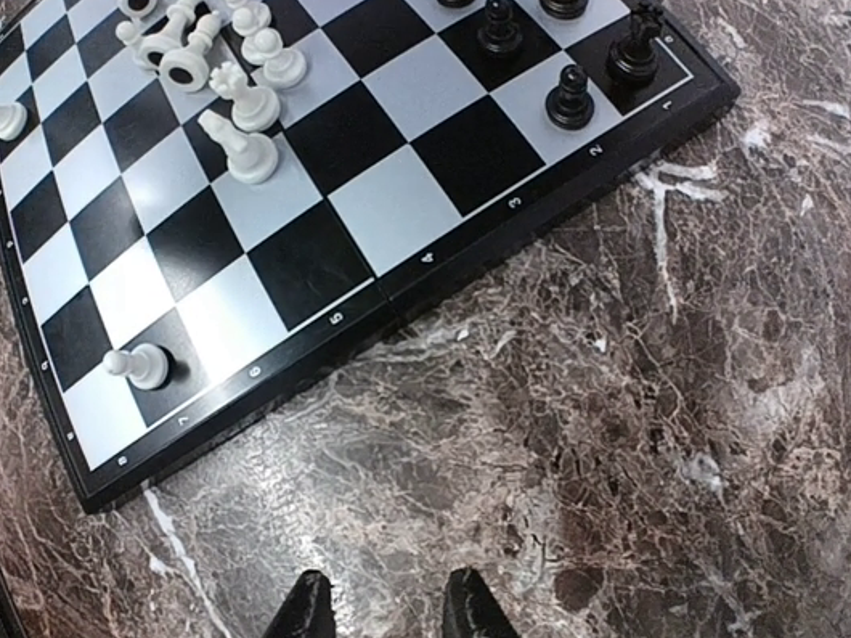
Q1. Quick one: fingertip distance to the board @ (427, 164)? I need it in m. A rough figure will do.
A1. 0.13 meters.

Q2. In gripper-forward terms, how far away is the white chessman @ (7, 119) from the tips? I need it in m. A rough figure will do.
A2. 0.17 meters.

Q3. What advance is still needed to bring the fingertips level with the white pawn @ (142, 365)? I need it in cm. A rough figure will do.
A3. 8 centimeters.

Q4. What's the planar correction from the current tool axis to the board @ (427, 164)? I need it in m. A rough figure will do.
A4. Right 0.01 meters; up 0.06 meters.

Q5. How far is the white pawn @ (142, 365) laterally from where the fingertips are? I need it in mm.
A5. Left 82 millimeters.

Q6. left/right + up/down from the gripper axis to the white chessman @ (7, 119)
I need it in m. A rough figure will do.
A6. Left 0.18 meters; up 0.08 meters.

